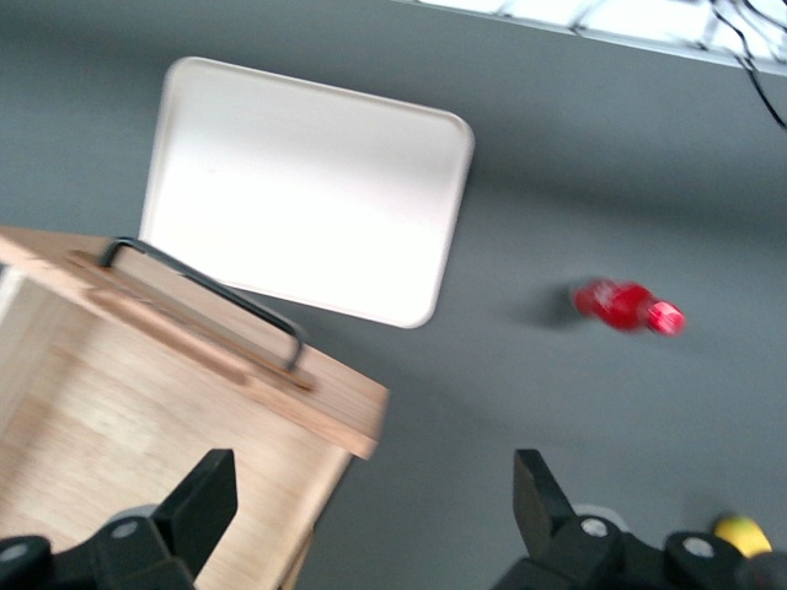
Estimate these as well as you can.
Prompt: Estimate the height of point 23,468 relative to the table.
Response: It's 8.4 inches up.

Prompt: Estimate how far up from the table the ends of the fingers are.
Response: The tips are 18.1 inches up.

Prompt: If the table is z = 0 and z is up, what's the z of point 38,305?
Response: Its height is 9.7 inches.

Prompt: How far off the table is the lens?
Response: The camera is at 24.0 inches.

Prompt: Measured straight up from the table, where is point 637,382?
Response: Its height is 0.0 inches.

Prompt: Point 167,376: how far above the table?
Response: It's 8.2 inches up.

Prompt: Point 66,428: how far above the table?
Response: Its height is 8.3 inches.

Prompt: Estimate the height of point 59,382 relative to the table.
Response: Its height is 8.3 inches.

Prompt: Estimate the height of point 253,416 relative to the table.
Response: Its height is 8.2 inches.

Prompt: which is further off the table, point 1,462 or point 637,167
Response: Point 1,462 is higher.

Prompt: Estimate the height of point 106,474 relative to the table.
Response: Its height is 8.4 inches.

